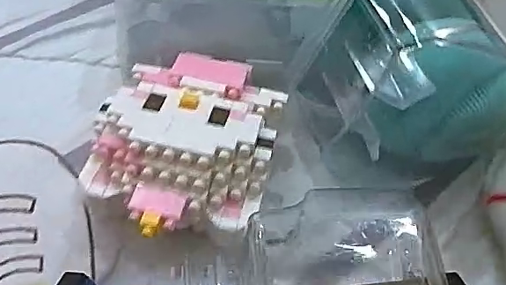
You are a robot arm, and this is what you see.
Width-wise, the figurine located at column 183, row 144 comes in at 4.2 cm.
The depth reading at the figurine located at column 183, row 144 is 11.9 cm.
